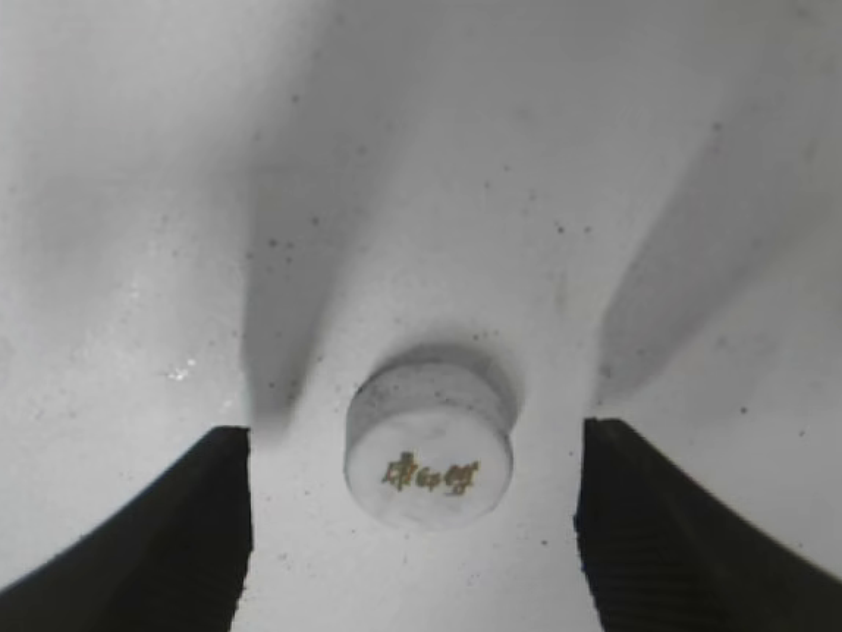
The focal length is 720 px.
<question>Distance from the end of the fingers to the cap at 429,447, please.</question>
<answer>It measures 0.8 centimetres.</answer>
